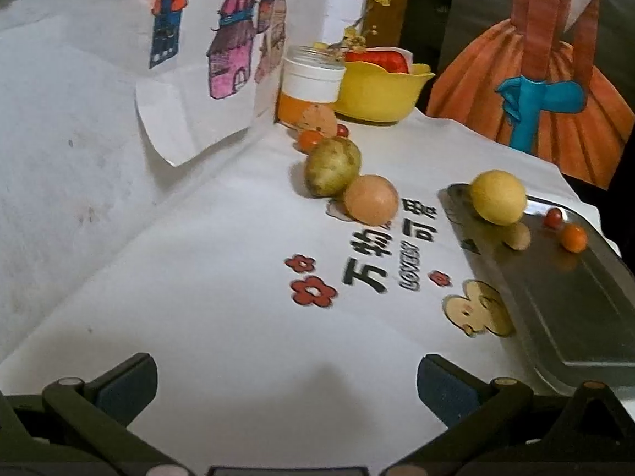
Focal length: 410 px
Q: After swapping the positions of the jar and the yellow fruit at column 497, row 197 in an editor, which side of the yellow fruit at column 497, row 197 is the jar on, left or right?
A: right
Q: Sweeping the gripper from the image's right edge toward its left edge, which object does it meet first, the green-yellow fruit at column 332, row 166 or the red berry?
A: the red berry
Q: If this photo were printed on thin paper and held up to a light, would the jar look to the left or right of the red berry when seen from the front?
A: left
Q: Counting objects from the left edge of the photo, would the small orange fruit at column 575, row 238 be counted before the green-yellow fruit at column 332, row 166?
A: no
Q: If a portrait-mode effect kept the foreground crisp and blurred the background, which of the orange-tan fruit at column 371, row 199 or the jar would end up blurrier?
A: the jar
Q: If the wrist camera were aimed at the small orange fruit at column 575, row 238, which way should it pan to aim at the orange-tan fruit at column 371, row 199, right or left?
A: left
